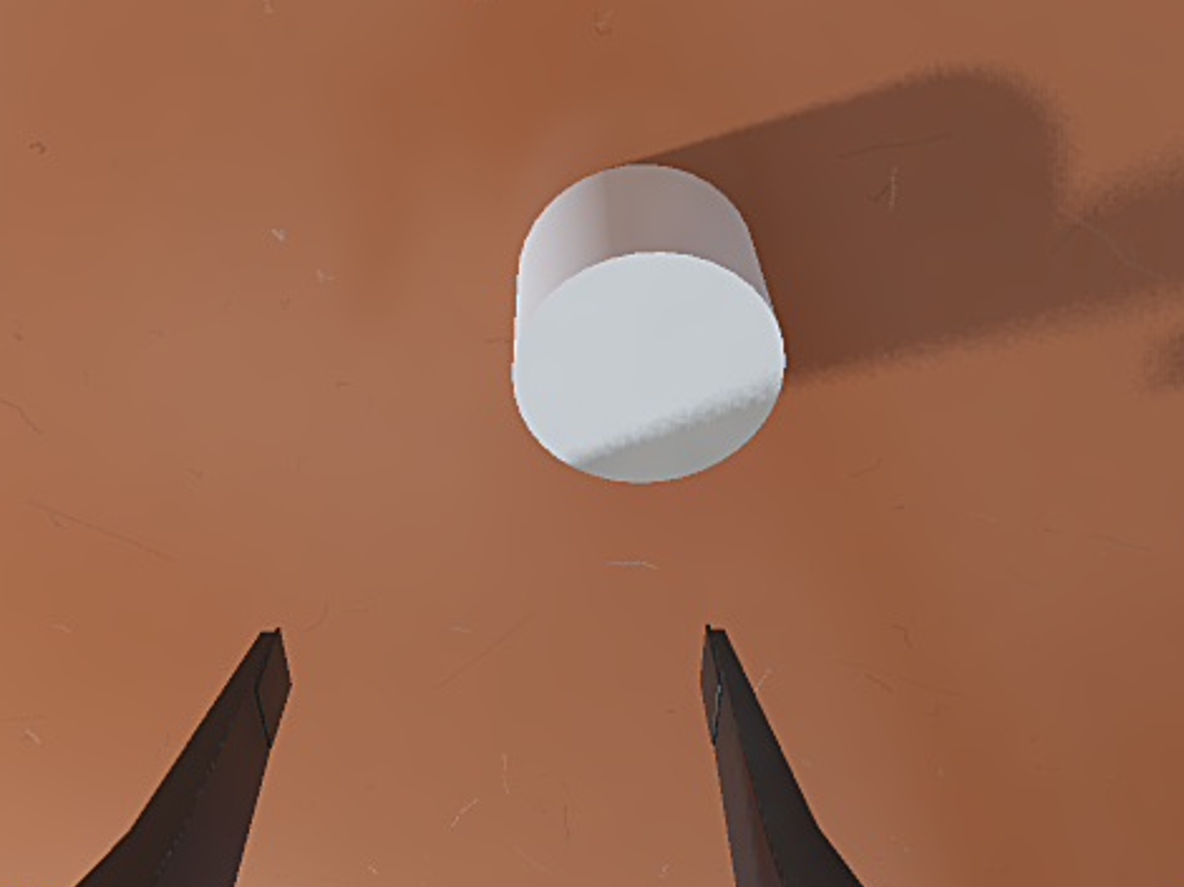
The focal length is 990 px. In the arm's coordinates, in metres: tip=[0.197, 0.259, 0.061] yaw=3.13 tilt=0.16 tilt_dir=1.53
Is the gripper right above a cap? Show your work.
Cap: at (643, 326)
Spot straight below the gripper: (506, 451)
Offset right in the picture ≈ 0.023 m
Offset up in the picture ≈ 0.048 m
Picture right, in the arm's axes = (cos(yaw), sin(yaw)) = (cos(3.13), sin(3.13)) = (-1.000, 0.012)
Picture up, in the arm's axes = (-sin(yaw), cos(yaw)) = (-0.012, -1.000)
Move = offset right × picture right + offset up × picture up = 0.023 × (-1.000, 0.012) + 0.048 × (-0.012, -1.000) = (-0.024, -0.048) m
New position = tip + move = (0.197, 0.259) + (-0.024, -0.048) = (0.173, 0.211) m
Length of the move = √((-0.024)² + (-0.048)²) = 0.054 m
Lined up (within 0.02 m)? 0.054 ≥ 0.02, so no
